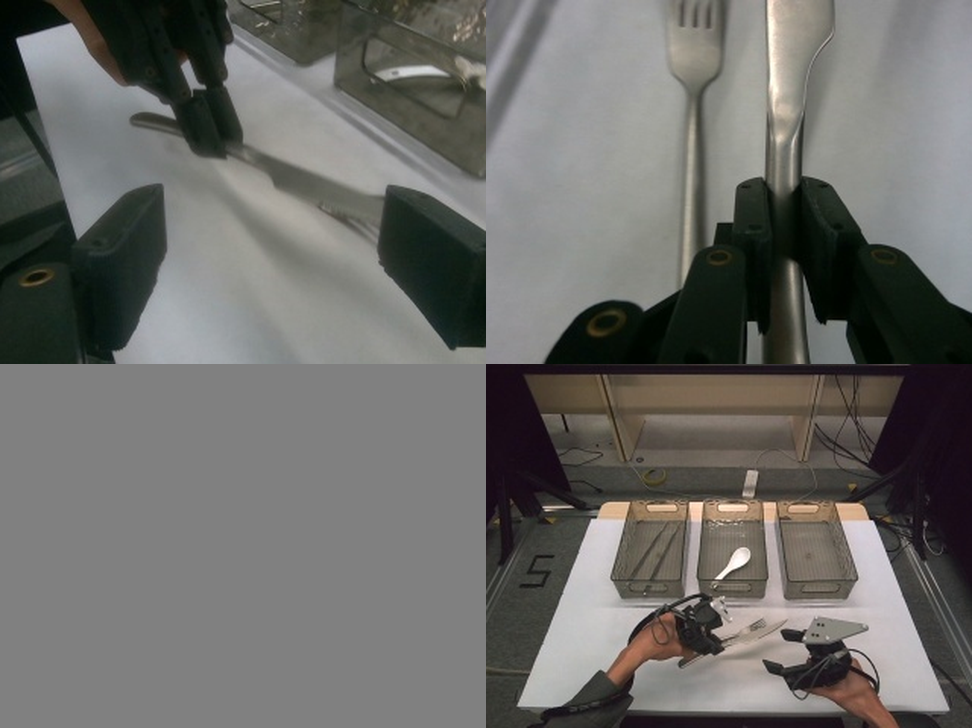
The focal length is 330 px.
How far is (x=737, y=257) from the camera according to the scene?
63 mm

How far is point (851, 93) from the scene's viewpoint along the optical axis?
145 mm

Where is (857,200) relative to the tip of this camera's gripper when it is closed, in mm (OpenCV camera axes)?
(37, 2, 29)

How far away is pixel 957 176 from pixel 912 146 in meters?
0.026

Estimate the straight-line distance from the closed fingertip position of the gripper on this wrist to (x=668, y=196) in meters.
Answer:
0.051

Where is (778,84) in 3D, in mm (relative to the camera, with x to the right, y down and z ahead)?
(14, -28, 92)

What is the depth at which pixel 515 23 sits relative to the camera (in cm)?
14.3

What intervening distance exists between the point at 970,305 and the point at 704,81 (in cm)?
15.4

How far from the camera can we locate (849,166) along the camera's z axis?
0.141 m

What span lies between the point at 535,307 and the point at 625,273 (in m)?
0.036

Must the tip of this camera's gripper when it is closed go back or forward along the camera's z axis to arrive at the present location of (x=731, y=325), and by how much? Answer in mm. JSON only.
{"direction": "back", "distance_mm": 63}

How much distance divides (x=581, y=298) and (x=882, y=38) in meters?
0.173

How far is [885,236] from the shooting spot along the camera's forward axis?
0.139 meters

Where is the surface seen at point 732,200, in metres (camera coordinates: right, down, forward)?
(0.002, 0.008, 0.138)

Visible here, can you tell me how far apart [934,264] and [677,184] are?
0.118 metres

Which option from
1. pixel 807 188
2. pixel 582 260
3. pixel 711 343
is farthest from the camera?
pixel 582 260

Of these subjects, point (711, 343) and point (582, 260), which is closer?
point (711, 343)

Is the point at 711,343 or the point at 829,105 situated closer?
the point at 711,343

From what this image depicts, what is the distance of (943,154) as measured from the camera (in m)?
0.143

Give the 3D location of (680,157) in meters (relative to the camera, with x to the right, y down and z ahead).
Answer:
(-0.020, -0.011, 0.140)

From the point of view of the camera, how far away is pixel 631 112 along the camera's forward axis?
0.141 m

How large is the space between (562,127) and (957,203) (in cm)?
17.5

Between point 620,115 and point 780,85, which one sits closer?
point 780,85

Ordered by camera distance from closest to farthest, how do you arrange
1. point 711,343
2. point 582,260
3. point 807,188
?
point 711,343
point 807,188
point 582,260

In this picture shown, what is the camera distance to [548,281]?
0.133 metres

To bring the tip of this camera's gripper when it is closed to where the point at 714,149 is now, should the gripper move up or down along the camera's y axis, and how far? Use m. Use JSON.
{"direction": "up", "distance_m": 0.020}

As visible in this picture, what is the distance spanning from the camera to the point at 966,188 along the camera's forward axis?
142 mm
